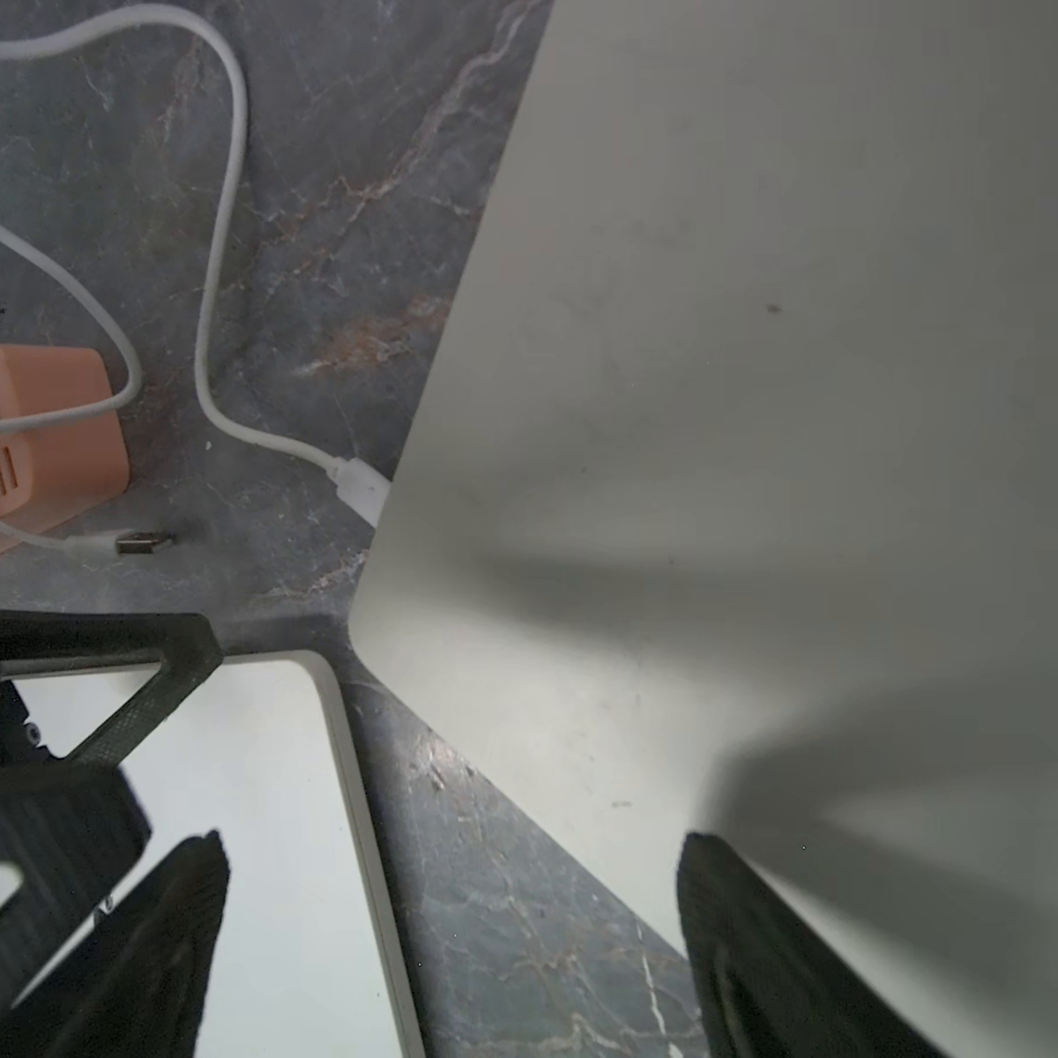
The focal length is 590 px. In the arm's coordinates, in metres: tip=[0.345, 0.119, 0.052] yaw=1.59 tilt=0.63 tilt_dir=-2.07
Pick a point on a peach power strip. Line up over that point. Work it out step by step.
Peach power strip: pixel (33, 475)
Spot straight below the gripper: (543, 768)
Gap right in the image ≈ -0.167 m
Gap up in the image ≈ 0.049 m
Image right, in the arm's axes = (cos(yaw), sin(yaw)) = (cos(1.59), sin(1.59)) = (-0.019, 1.000)
Image up, in the arm's axes = (-sin(yaw), cos(yaw)) = (-1.000, -0.019)
Move = gap right × image right + gap up × image up = -0.167 × (-0.019, 1.000) + 0.049 × (-1.000, -0.019) = (-0.046, -0.168) m
New position = tip + move = (0.345, 0.119) + (-0.046, -0.168) = (0.299, -0.049) m
Length of the move = √((-0.046)² + (-0.168)²) = 0.174 m
Lined up before the move (within 0.02 m)? 0.174 ≥ 0.02, so no
